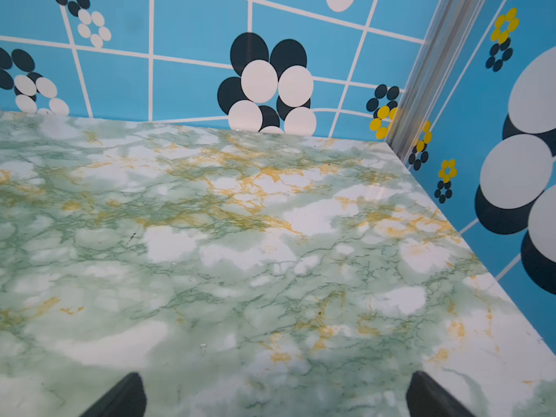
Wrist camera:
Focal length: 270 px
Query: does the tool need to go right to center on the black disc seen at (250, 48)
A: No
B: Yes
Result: A: No
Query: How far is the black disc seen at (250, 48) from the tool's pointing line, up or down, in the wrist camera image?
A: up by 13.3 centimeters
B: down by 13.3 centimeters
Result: A: up by 13.3 centimeters
